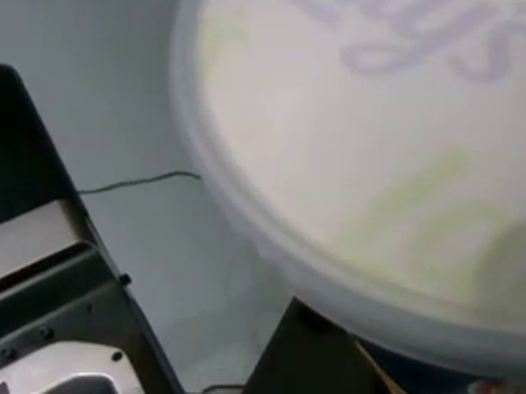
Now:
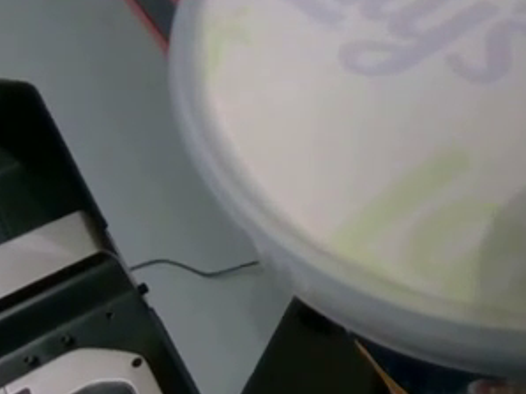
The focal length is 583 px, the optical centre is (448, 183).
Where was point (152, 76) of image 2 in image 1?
[172, 12]
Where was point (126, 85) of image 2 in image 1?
[147, 19]
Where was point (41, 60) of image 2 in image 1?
out of view
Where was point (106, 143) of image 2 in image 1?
[130, 70]
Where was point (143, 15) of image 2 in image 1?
out of view
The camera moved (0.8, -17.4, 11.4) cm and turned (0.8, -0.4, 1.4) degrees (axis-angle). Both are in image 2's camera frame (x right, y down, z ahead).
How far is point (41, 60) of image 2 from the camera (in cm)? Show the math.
Same point in image 1: out of view, so can't triangulate
Depth ~ 173.9 cm
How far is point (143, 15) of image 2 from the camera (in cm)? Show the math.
Same point in image 1: out of view, so can't triangulate
Depth ~ 175.1 cm
